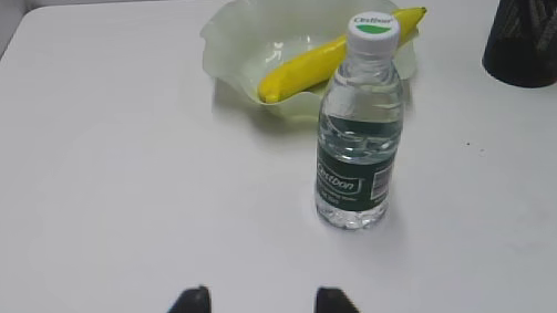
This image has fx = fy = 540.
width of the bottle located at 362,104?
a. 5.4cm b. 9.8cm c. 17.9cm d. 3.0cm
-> a
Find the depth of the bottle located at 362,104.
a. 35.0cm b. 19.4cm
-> a
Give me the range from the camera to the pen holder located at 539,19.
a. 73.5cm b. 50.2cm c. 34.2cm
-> b
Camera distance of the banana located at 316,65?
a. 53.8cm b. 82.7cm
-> a
